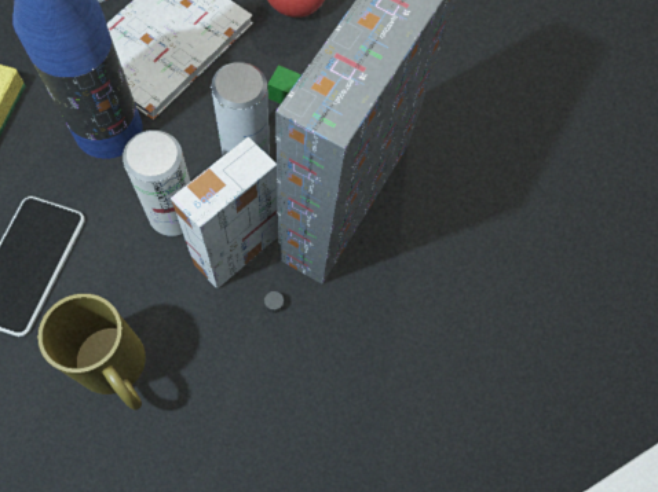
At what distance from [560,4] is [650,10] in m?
0.119

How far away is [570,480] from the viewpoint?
26.23 inches

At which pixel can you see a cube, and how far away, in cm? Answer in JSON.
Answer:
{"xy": [282, 84], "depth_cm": 78.4}

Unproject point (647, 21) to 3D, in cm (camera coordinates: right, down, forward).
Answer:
(41.1, -29.0, 88.9)

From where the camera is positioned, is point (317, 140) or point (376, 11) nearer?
point (317, 140)

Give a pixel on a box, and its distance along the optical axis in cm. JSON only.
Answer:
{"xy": [361, 103], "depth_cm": 47.7}

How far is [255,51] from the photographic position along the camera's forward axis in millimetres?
833

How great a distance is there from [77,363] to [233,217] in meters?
0.228

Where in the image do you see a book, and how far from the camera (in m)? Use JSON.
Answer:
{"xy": [172, 36], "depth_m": 0.816}

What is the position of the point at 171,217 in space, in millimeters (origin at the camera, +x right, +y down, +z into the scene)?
(-159, -28, 691)

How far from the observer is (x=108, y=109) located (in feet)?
2.264

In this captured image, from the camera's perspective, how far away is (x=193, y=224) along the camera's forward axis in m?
0.580

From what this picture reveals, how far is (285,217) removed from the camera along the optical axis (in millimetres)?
623

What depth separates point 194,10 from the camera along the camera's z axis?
832 millimetres

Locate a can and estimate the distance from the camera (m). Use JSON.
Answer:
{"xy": [157, 176], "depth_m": 0.615}

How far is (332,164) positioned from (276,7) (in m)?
0.410

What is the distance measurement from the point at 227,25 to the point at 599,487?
638 mm

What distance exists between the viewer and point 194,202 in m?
0.574

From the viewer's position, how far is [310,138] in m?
0.476
